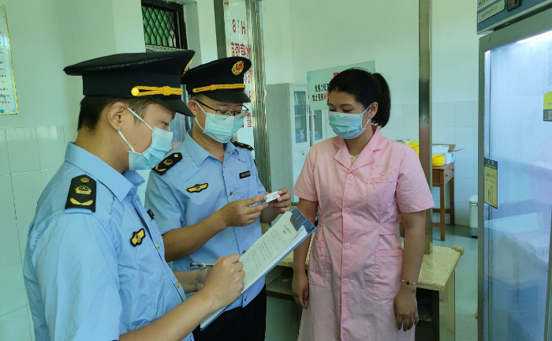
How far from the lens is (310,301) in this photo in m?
1.64

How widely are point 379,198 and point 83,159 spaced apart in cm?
105

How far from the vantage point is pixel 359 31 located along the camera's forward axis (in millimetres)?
5066

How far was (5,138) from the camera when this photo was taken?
2.54 meters

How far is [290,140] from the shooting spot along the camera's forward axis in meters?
4.94

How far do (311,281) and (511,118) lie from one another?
988 millimetres

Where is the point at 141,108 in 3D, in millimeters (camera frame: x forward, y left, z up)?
(907, 324, 149)

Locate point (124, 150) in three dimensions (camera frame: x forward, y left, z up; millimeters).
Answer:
(903, 364, 48)

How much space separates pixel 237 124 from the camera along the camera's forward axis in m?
1.58

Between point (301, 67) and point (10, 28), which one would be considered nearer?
point (10, 28)

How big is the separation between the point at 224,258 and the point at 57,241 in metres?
0.42

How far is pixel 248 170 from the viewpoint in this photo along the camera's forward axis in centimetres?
172

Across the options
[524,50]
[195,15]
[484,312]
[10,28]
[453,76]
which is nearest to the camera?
[524,50]

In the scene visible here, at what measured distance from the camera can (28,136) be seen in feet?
8.78

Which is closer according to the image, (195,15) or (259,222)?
(259,222)

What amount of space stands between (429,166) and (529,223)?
26.4 inches

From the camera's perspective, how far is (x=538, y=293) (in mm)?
1262

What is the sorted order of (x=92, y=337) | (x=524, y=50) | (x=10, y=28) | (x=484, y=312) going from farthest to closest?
1. (x=10, y=28)
2. (x=484, y=312)
3. (x=524, y=50)
4. (x=92, y=337)

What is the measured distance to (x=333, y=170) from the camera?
1.58 m

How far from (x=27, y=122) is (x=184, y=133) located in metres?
1.85

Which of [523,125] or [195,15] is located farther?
[195,15]

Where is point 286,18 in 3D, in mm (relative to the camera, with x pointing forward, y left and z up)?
(4961, -140, 1998)

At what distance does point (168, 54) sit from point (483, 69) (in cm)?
109
